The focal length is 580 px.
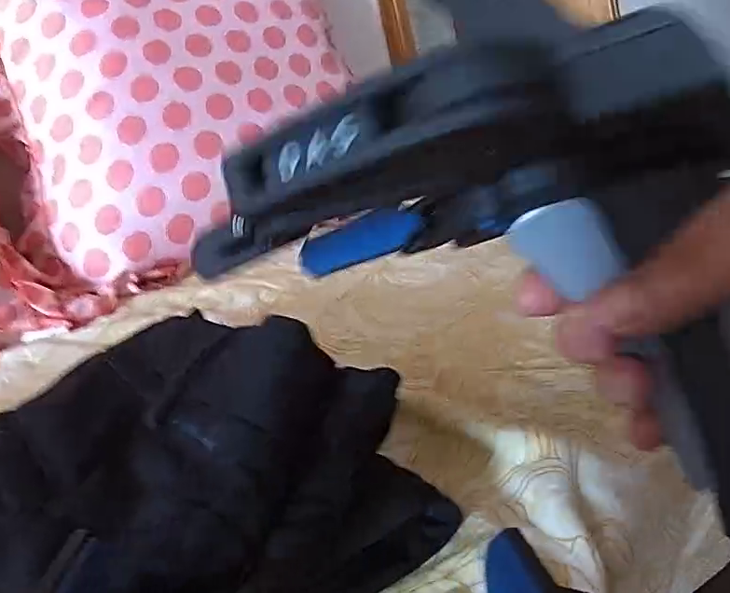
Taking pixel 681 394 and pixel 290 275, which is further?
pixel 290 275

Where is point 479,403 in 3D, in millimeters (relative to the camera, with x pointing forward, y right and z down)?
(249, 52, 46)

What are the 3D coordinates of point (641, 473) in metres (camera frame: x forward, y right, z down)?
(0.189, 0.105, 0.061)

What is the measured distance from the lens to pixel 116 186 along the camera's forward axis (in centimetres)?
50.0

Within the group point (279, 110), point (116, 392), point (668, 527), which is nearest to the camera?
point (668, 527)

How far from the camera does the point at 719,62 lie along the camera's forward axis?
0.10m

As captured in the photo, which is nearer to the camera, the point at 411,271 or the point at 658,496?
the point at 658,496

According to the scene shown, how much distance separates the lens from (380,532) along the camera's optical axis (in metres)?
0.17

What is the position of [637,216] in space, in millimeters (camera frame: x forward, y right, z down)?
(127, 66, -21)

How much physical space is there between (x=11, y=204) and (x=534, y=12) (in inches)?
22.83

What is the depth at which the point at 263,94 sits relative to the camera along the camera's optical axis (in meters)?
0.56

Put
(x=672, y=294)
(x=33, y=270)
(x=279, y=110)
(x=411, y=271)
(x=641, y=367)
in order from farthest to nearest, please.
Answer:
(x=279, y=110), (x=33, y=270), (x=411, y=271), (x=641, y=367), (x=672, y=294)

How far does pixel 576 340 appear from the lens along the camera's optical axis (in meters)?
0.14

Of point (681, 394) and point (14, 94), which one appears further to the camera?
point (14, 94)

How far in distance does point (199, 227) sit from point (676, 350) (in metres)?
0.48

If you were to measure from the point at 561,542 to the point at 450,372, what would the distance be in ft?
0.40

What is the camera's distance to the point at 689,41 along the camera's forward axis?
9.8 cm

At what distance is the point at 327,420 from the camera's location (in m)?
0.20

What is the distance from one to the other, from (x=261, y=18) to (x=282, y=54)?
0.05 m

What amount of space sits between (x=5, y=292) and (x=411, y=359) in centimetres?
38.3

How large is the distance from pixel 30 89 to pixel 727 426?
23.70 inches

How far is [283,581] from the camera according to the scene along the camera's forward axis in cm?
15.1

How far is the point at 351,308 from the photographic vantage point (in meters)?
0.38
